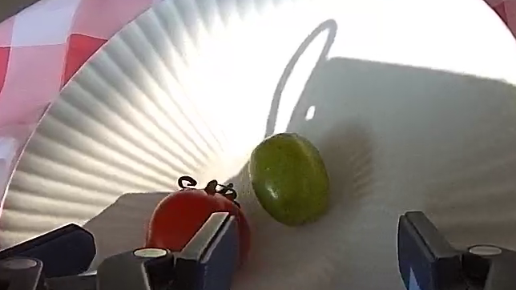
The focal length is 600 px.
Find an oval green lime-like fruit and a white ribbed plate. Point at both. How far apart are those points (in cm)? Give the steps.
Oval green lime-like fruit: pixel (288, 173), depth ≈ 20.6 cm
White ribbed plate: pixel (368, 54), depth ≈ 23.2 cm
Difference across the image ≈ 5.2 cm
Depth difference = 23.2 − 20.6 = 2.6 cm
Distance = √(difference across the image² + depth difference²) = √(5.2² + 2.6²) = 5.8 cm
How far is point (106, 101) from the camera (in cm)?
25.9
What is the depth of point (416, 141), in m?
0.205
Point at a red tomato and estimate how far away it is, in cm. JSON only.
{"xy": [182, 213], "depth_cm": 19.7}
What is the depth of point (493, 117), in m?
0.180
